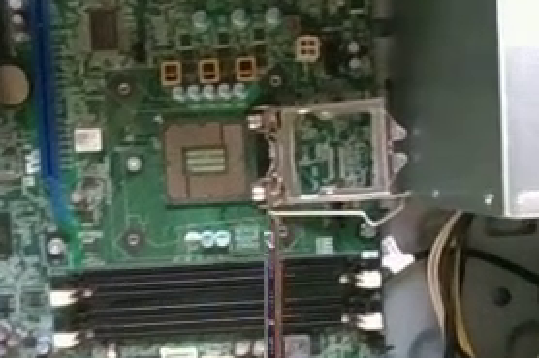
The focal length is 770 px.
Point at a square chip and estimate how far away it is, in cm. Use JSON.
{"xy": [206, 153], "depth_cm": 38.3}
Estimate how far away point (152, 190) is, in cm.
38.5
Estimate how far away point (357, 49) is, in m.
0.38
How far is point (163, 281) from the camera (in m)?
0.38
